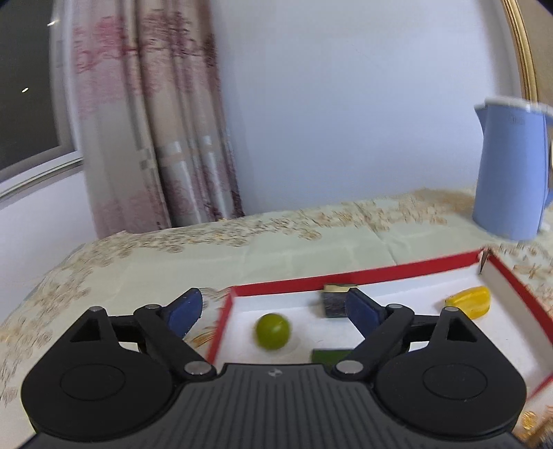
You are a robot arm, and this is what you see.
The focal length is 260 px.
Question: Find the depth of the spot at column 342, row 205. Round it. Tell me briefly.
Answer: The distance from the camera to the spot at column 342, row 205 is 52 centimetres.

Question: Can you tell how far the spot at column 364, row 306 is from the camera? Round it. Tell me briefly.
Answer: The camera is separated from the spot at column 364, row 306 by 11 centimetres.

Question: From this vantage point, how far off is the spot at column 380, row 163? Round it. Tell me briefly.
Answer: The z-distance from the camera to the spot at column 380, row 163 is 95 centimetres.

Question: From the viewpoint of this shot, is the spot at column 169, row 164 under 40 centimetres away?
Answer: no

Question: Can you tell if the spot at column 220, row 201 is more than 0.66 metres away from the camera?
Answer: yes

